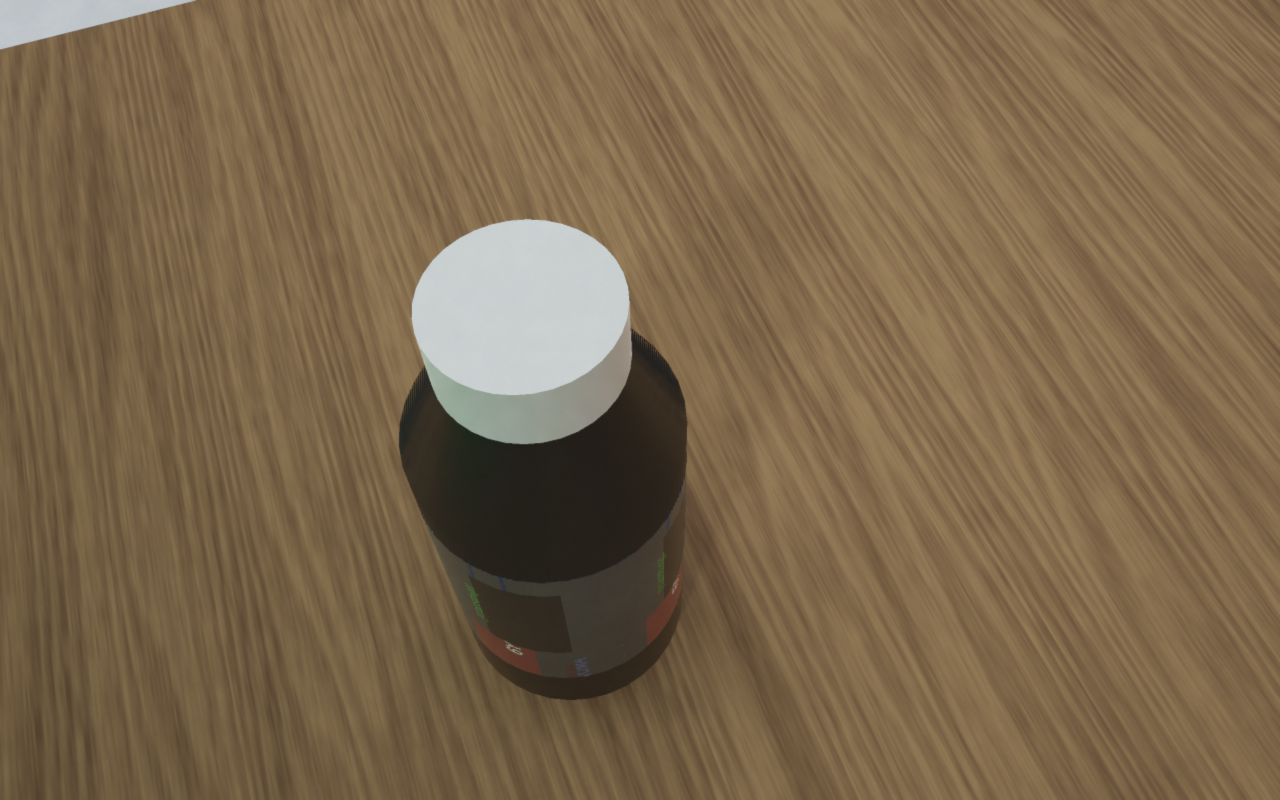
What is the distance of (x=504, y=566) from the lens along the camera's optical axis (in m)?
0.17

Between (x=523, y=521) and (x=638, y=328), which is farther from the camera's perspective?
(x=638, y=328)

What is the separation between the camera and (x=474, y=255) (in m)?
0.16

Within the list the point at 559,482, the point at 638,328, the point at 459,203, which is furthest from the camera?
the point at 459,203

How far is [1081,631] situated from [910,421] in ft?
0.20

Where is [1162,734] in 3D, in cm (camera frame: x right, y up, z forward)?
(10.6, -6.8, 22.5)

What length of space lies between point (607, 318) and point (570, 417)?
15mm

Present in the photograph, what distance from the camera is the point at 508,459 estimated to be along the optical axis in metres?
0.16

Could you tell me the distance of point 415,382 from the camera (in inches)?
7.12

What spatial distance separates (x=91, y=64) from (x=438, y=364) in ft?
0.83

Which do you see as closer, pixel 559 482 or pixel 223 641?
pixel 559 482

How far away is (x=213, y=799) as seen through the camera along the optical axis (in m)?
0.22

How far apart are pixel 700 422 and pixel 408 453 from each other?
0.10 metres

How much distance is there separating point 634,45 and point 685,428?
0.19 meters

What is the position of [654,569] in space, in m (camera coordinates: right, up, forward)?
(0.003, -0.029, 0.193)

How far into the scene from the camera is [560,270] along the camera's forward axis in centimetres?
15.6

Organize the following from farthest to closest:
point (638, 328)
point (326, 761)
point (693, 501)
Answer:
point (638, 328) → point (693, 501) → point (326, 761)

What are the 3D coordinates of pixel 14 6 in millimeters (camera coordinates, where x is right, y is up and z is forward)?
(-864, 543, 1538)

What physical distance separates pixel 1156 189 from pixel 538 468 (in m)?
0.22

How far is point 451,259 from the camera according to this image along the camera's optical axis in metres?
0.16

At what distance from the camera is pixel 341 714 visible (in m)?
0.23

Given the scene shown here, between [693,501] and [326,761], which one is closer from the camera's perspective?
[326,761]

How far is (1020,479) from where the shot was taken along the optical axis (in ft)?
0.84
